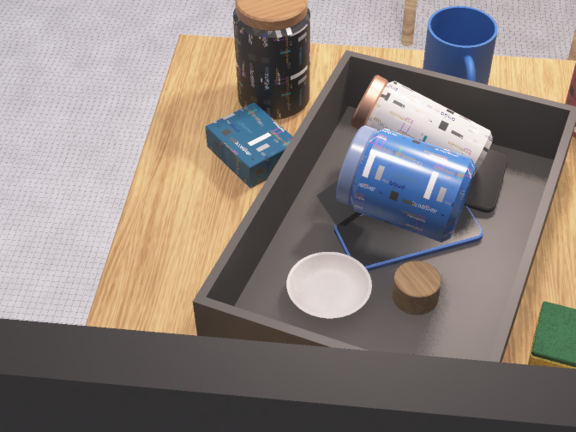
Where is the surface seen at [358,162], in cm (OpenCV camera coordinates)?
(6.4, -4.8, 86.2)

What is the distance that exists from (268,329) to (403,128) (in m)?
0.26

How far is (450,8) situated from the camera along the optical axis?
3.623 feet

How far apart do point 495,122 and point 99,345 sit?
0.81 meters

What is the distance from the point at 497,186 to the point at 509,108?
8.9cm

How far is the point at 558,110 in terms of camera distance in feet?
3.27

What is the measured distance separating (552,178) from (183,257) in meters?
0.37

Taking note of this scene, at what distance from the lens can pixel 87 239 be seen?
183.4 cm

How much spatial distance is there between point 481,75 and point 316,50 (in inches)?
8.39

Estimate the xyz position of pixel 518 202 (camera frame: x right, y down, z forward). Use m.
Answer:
(0.241, -0.014, 1.001)

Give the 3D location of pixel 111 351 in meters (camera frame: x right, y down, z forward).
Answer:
(-0.054, 0.041, 0.293)

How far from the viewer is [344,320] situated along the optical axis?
90.0 centimetres

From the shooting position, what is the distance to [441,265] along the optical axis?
0.94 metres

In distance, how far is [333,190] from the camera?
3.076 ft

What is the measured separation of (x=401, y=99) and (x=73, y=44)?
146.6cm

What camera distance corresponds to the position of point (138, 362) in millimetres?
290

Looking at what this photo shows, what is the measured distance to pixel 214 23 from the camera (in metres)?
2.30

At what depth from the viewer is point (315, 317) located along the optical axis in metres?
0.90
